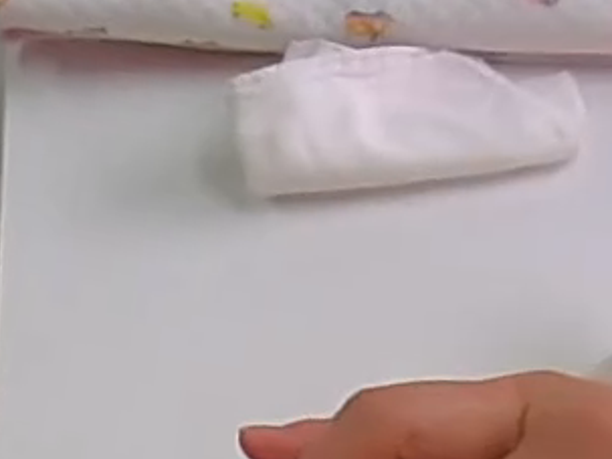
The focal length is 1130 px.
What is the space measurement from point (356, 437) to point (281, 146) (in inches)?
10.35

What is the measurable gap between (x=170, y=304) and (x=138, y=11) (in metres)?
0.143

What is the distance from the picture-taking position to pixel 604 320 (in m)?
0.465

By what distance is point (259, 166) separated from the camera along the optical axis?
1.566 ft

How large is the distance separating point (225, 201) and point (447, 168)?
95 mm

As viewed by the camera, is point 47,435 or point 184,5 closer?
point 47,435

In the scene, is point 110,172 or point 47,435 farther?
point 110,172

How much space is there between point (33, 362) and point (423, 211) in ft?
0.573

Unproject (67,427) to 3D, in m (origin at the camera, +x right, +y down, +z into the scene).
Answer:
(-0.094, 0.078, 0.437)

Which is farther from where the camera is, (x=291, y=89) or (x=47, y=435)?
(x=291, y=89)

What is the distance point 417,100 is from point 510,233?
71 mm

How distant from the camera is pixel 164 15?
515 millimetres

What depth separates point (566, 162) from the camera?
497 millimetres

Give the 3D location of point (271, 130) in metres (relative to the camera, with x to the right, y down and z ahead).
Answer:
(-0.015, -0.042, 0.473)

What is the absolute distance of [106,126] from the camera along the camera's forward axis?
1.709 feet

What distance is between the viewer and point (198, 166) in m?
0.500

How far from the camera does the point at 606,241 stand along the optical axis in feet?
1.566

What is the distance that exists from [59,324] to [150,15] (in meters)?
0.155

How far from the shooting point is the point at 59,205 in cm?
47.5

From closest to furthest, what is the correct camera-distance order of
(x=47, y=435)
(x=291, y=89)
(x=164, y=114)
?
(x=47, y=435) → (x=291, y=89) → (x=164, y=114)

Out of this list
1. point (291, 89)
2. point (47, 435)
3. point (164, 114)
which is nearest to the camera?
point (47, 435)

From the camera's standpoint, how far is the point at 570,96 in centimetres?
52.1

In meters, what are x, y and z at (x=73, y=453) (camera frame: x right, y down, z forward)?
(-0.091, 0.087, 0.433)
